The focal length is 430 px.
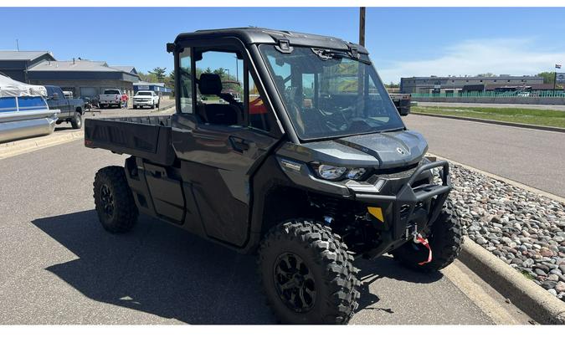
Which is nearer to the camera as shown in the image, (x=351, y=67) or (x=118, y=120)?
(x=351, y=67)

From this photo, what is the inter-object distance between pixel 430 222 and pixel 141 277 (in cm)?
277

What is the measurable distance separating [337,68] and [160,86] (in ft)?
260

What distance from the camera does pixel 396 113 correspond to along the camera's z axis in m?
4.21

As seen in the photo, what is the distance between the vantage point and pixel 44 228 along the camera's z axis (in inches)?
222

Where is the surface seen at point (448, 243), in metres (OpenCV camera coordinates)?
(1.58, 0.63, 4.05)

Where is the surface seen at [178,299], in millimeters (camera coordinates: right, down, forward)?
(-904, 1075, 3709)

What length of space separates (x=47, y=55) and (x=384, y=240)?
2739 inches

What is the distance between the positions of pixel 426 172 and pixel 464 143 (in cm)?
1184

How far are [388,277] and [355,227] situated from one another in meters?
1.05

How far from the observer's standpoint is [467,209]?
612cm

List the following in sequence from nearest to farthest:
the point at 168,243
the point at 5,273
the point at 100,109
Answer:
the point at 5,273 < the point at 168,243 < the point at 100,109

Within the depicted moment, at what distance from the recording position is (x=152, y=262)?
4.53 m

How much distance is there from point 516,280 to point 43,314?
13.4 feet

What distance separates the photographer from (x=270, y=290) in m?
3.33

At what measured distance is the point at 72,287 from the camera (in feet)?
12.9

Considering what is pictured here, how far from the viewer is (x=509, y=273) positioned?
4.00m

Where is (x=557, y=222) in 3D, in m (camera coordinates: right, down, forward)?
(3.52, 0.58, 5.46)

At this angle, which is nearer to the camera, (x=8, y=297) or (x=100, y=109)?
(x=8, y=297)

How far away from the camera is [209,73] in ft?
13.0

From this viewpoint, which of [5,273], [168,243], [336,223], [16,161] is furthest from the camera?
[16,161]

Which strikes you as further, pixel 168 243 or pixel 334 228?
pixel 168 243

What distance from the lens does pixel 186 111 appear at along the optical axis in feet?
13.6
